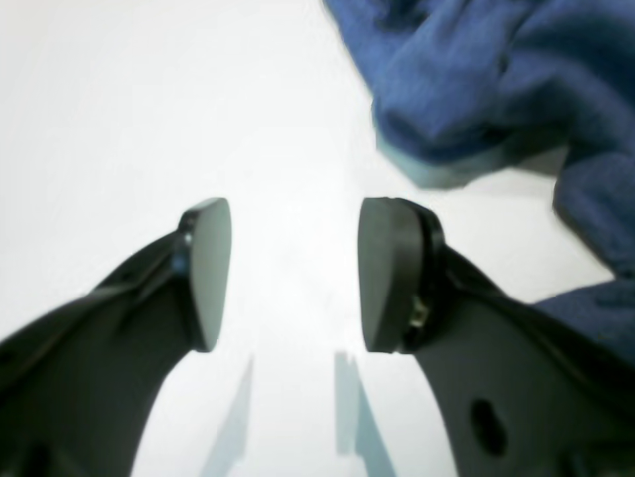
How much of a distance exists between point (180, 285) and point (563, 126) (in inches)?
8.78

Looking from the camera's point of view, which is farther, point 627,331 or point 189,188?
point 189,188

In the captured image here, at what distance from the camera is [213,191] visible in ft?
0.81

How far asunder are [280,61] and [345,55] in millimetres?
53

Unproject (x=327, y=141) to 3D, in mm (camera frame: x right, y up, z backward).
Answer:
(7, 68, -254)

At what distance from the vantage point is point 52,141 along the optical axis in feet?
0.92

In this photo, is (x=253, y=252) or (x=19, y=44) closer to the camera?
(x=253, y=252)

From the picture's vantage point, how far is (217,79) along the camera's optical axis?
0.29m

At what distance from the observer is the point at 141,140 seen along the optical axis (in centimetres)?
27.3

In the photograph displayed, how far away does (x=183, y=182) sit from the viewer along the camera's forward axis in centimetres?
25.2

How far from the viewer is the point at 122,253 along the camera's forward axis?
0.23 meters

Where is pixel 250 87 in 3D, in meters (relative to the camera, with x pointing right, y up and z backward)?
(-0.054, 0.120, -0.286)

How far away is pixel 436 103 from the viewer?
192mm

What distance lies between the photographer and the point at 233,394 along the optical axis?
19.0 cm

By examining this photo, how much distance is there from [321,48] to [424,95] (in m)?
0.14

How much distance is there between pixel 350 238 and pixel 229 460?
0.14 m

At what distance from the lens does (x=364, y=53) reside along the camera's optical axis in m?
0.28

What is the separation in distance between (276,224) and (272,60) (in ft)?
0.50

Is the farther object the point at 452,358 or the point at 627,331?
the point at 627,331

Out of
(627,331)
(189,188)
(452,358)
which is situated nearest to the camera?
(452,358)

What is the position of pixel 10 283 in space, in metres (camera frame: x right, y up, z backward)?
(-0.204, -0.030, -0.231)

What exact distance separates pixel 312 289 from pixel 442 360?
130 millimetres

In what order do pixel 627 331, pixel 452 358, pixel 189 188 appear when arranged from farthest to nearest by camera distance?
pixel 189 188 → pixel 627 331 → pixel 452 358
